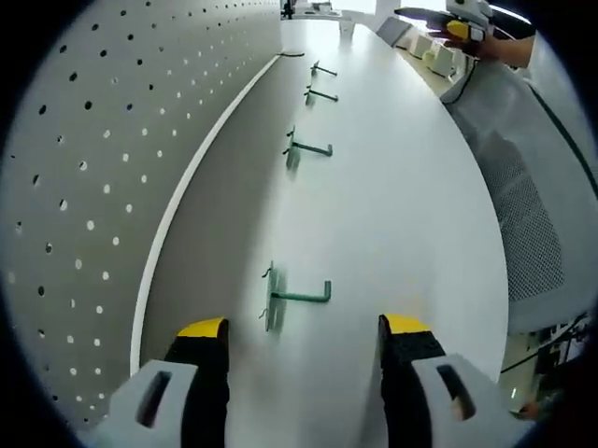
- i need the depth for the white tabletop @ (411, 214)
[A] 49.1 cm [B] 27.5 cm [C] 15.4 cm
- C
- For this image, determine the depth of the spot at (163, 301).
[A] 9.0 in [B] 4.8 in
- B
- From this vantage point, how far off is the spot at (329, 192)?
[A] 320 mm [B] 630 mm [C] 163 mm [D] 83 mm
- C
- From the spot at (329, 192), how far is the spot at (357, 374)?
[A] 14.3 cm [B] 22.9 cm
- A
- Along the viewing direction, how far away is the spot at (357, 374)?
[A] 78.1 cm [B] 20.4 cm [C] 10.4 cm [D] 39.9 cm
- C
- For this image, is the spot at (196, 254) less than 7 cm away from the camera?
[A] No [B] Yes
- A
